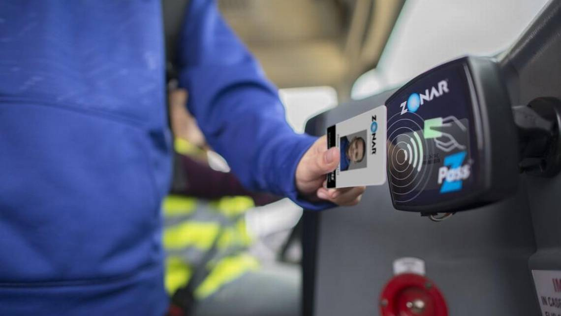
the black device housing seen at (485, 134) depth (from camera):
9.7 in
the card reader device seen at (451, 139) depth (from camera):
10.5 in
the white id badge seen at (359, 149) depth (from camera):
12.6 in
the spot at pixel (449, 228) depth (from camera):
15.2 in
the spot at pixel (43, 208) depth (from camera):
17.4 in
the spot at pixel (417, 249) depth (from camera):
15.8 in
